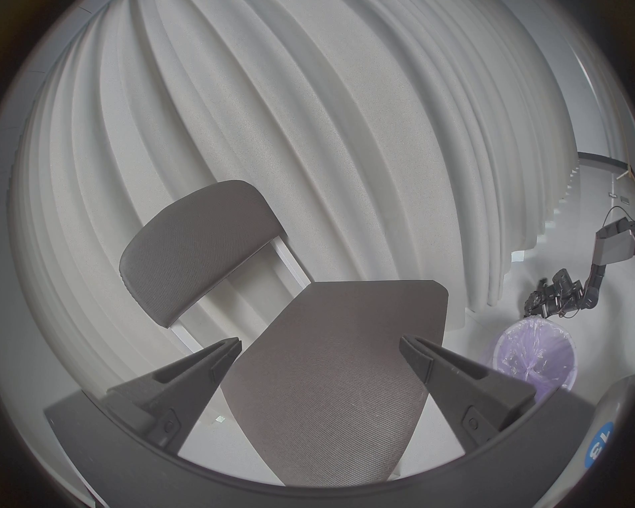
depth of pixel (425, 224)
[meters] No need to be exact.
About 0.41 m.

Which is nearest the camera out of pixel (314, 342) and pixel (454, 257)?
Pixel (314, 342).

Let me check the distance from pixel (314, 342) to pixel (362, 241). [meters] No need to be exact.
About 0.24 m.

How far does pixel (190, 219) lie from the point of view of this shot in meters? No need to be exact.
About 0.32 m.

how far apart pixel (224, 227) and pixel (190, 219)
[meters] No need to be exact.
About 0.08 m.

